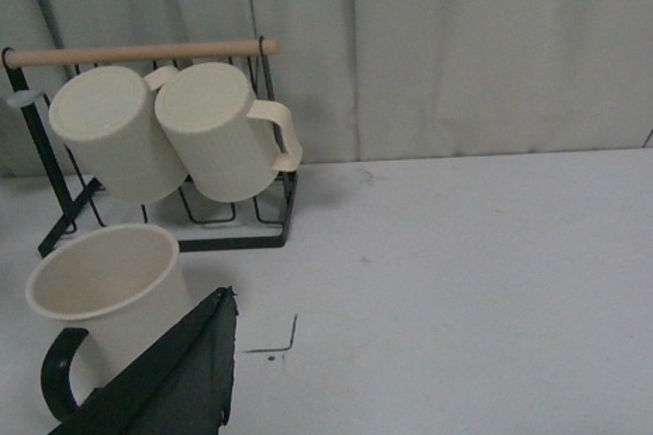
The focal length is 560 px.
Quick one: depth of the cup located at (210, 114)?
The cup located at (210, 114) sits 424 mm from the camera.
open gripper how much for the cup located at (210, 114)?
To fit around the cup located at (210, 114), the fingers should spread 86 mm.
